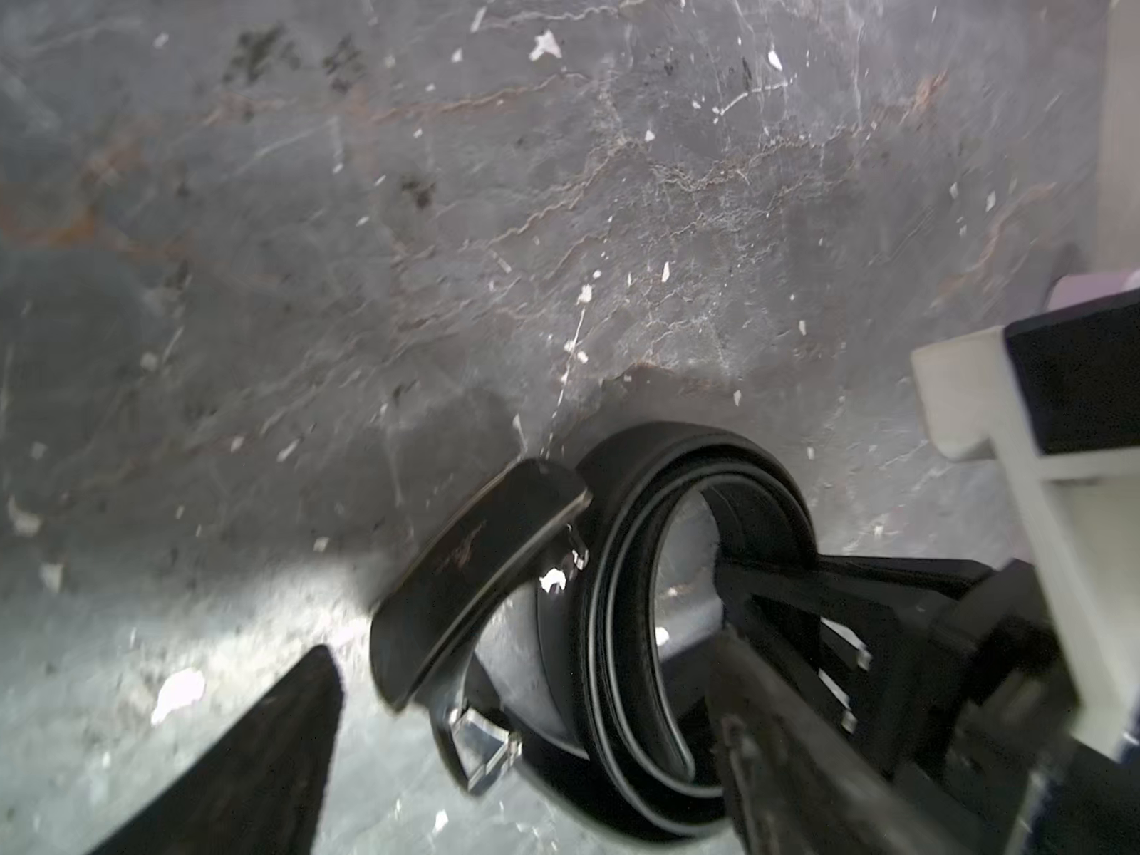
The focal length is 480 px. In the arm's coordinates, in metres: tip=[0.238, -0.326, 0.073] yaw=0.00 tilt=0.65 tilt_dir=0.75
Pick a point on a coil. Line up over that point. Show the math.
Coil: pixel (627, 592)
Going straight down, the gripper lands at: (479, 631)
Error right in the image ≈ 0.048 m
Error up in the image ≈ -0.001 m
Image right, in the arm's axes = (cos(yaw), sin(yaw)) = (cos(0.00), sin(0.00)) = (1.000, 0.000)
Image up, in the arm's axes = (-sin(yaw), cos(yaw)) = (0.000, 1.000)
Move = error right · image right + error up · image up = 0.048 · (1.000, 0.000) + (-0.001) · (0.000, 1.000) = (0.048, -0.001) m
New position = tip + move = (0.238, -0.326) + (0.048, -0.001) = (0.286, -0.327) m
Distance to move = √(0.048² + (-0.001)²) = 0.048 m
Already lined up (within 0.02 m)? 0.048 ≥ 0.02, so no
